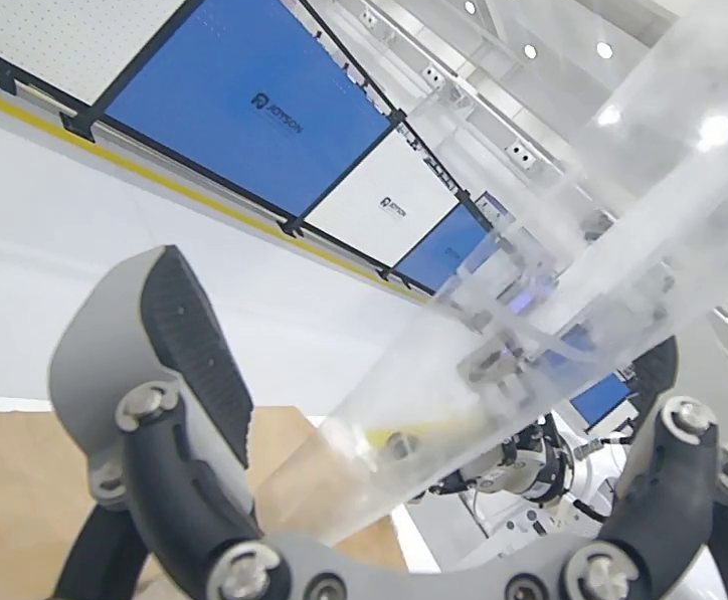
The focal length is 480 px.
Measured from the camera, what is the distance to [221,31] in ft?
6.942

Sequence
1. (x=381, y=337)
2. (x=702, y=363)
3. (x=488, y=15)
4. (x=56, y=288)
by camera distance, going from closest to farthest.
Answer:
(x=702, y=363)
(x=56, y=288)
(x=381, y=337)
(x=488, y=15)

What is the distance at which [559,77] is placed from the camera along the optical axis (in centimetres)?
630.5

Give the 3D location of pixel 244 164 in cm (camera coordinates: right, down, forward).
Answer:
(-66.5, -76.3, 272.9)

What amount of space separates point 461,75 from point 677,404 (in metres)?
7.499

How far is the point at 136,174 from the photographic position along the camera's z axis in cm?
227.1

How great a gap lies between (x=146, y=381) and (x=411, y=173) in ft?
11.425

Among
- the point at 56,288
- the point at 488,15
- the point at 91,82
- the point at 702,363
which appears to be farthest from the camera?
the point at 488,15

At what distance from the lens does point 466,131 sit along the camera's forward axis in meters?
6.558

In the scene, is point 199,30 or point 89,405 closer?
point 89,405

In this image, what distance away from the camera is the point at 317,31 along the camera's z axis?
7.569 feet

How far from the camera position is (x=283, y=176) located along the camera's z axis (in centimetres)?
291.7

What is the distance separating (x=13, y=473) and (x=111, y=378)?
22.4 cm

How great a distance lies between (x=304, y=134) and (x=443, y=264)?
2187mm

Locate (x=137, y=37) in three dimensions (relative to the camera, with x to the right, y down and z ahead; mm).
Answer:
(-945, -1087, 1993)

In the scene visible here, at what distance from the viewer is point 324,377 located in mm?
2355

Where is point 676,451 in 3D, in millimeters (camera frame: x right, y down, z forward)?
(50, 25, 74)

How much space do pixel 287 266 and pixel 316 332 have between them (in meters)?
0.486

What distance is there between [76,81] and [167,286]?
240.7cm

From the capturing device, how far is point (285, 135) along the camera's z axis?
8.859 ft

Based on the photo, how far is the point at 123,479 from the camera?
0.293 ft

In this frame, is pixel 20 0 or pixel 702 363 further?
pixel 20 0
